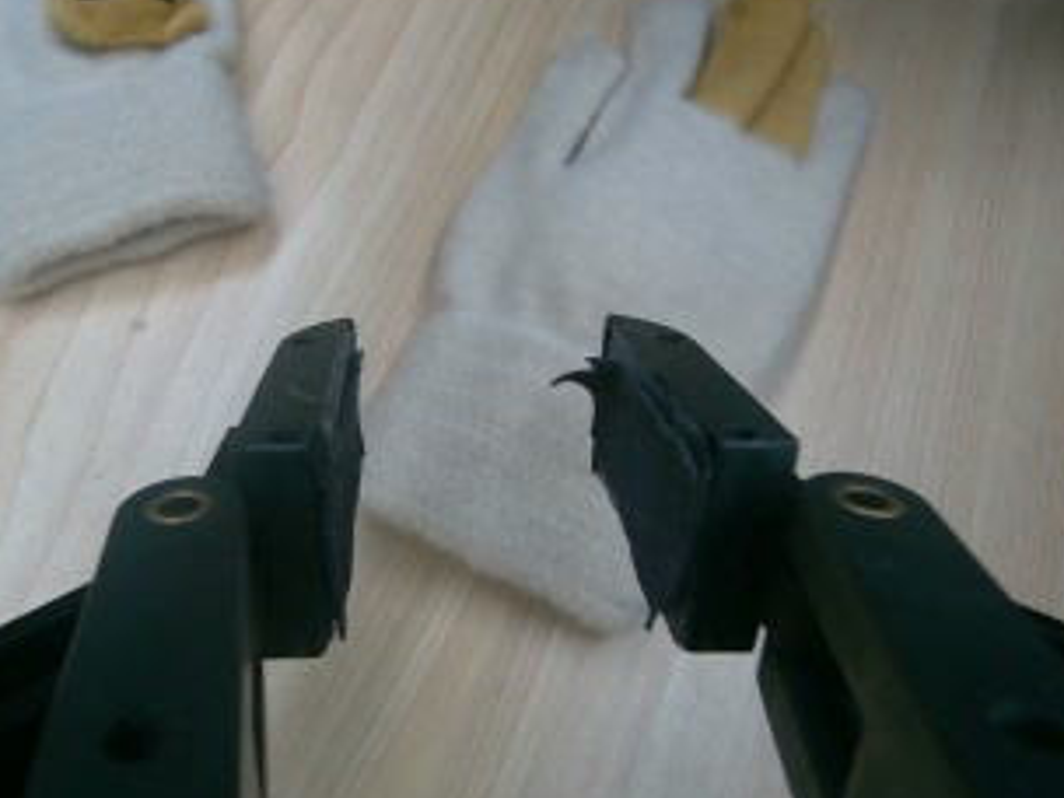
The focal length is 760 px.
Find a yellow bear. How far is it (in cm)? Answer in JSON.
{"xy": [113, 12], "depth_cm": 20.4}
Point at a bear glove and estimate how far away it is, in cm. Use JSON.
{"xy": [99, 138], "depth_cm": 19.4}
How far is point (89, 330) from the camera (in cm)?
19.3
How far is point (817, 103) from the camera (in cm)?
21.8
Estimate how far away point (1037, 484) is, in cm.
18.7
